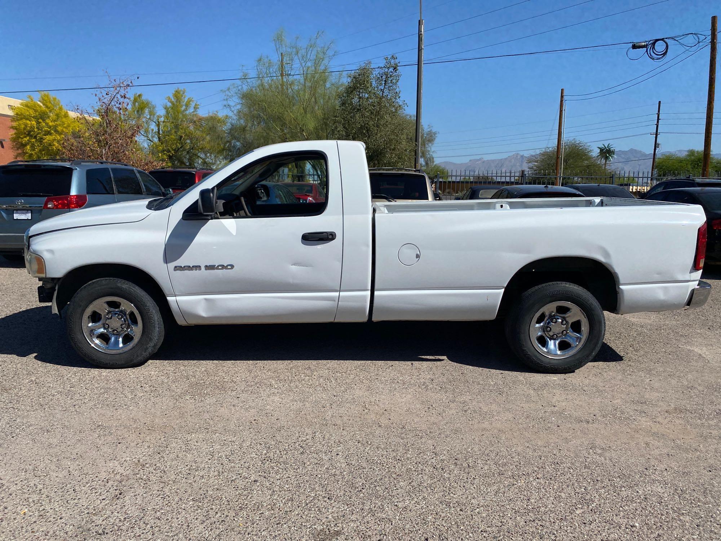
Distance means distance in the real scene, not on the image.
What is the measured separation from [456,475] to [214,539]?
4.62 ft

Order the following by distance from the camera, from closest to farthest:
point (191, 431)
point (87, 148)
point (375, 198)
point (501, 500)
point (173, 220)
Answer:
point (501, 500) → point (191, 431) → point (173, 220) → point (375, 198) → point (87, 148)

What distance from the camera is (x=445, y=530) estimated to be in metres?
2.89

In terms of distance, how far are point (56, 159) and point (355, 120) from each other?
1467 centimetres

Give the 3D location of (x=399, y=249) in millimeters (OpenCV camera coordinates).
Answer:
(334, -182, 4895)

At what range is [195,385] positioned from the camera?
481 centimetres

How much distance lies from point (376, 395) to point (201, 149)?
47235 mm

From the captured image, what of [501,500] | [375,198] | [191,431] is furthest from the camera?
[375,198]

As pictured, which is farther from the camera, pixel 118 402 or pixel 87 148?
pixel 87 148

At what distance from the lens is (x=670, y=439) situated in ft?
12.8

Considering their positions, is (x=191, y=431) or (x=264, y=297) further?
(x=264, y=297)

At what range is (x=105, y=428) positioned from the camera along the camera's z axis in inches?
158

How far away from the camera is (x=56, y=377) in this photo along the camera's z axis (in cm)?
496

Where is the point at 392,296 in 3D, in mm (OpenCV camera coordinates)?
(276, 223, 4996)

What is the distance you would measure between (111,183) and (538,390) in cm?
841

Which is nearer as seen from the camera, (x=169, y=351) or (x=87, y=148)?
(x=169, y=351)

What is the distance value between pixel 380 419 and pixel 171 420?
150cm

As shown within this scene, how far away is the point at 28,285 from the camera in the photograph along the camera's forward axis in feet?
28.8

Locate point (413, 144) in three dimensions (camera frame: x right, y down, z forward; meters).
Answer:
(2.41, -5.74, 26.33)

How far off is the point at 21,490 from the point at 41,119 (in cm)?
5642

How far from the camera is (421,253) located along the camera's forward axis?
4.90 meters

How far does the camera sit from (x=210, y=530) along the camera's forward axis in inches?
114

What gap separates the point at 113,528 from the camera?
290 cm
